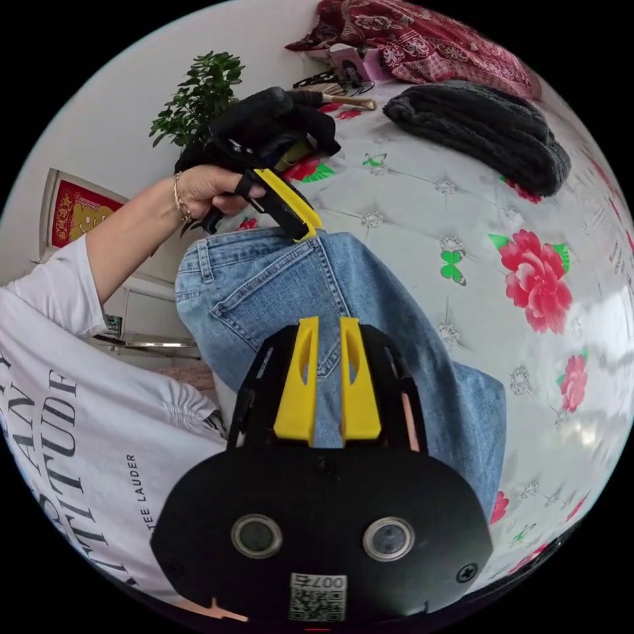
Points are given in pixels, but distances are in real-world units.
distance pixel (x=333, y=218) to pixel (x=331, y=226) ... 1.7 centimeters
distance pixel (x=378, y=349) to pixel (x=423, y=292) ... 16.6 centimeters
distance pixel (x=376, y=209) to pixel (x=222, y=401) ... 44.8 centimeters
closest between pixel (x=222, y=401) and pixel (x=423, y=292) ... pixel (x=423, y=292)
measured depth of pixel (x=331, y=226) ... 28.5 centimeters
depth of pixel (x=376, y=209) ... 25.6 centimeters
